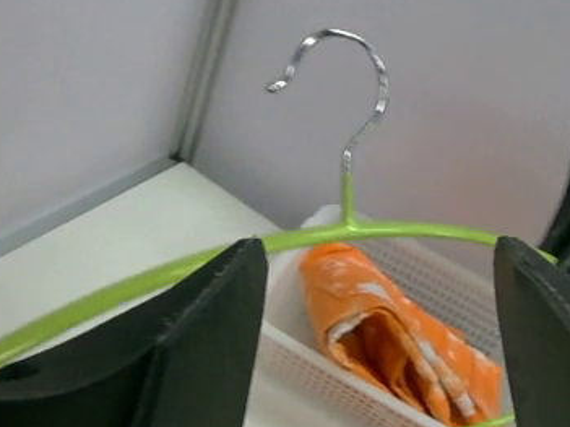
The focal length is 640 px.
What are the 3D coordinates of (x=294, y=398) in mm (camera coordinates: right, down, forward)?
(13, 211, 746)

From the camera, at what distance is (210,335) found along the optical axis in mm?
107

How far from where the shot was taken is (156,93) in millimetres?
923

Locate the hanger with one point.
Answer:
[398, 231]

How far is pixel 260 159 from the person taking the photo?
3.261 feet

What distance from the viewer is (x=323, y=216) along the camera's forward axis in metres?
0.86

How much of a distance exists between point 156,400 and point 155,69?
84.4cm

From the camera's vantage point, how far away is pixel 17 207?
81.8 centimetres

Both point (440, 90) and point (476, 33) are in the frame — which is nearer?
point (476, 33)

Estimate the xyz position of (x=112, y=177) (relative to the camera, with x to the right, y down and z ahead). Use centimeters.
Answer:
(-24.4, -5.3, 95.3)

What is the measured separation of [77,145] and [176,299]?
2.561 feet

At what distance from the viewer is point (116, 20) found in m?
0.76

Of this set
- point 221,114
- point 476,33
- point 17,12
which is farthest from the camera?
point 221,114

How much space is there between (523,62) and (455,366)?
35.9cm

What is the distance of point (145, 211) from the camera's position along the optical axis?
915 mm

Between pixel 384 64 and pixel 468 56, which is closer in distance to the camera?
pixel 468 56

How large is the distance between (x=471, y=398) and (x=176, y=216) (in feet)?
1.57

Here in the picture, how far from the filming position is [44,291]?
2.529 ft
